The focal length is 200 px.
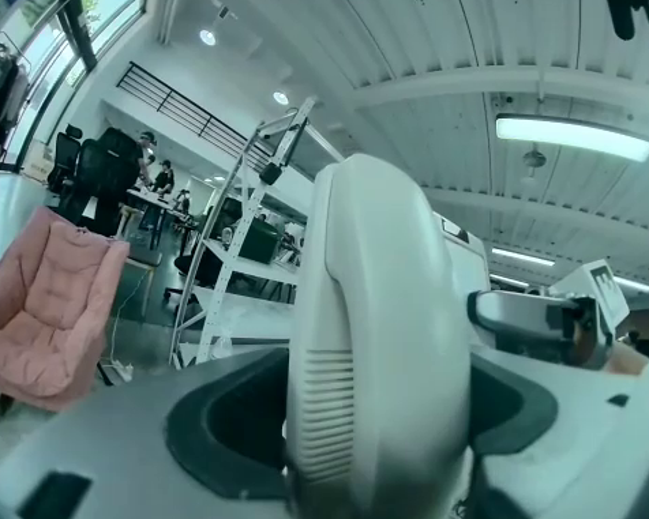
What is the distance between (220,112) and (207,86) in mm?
935

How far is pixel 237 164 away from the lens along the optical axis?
4.605ft

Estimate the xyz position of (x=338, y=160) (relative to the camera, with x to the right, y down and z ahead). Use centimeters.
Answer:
(7.9, -66.3, 127.2)

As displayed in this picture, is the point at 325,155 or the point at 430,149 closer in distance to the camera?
the point at 325,155

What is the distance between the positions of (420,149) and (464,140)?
61.7 cm

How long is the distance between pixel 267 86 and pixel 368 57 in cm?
653.1

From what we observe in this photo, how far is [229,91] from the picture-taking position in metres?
5.365

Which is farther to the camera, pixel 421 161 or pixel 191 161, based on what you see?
pixel 191 161

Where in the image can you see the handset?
(372,372)

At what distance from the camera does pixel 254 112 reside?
616.5cm

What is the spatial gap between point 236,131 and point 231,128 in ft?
0.676

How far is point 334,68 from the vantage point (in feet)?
4.847

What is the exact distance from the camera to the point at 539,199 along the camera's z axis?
170.0 centimetres

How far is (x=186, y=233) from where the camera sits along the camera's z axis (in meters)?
1.817

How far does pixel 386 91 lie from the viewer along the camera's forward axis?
1432 millimetres

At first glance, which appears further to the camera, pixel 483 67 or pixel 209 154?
pixel 209 154

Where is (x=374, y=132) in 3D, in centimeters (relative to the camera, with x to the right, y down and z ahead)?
(54.0, -149.7, 209.0)

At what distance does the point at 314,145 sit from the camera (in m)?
1.204
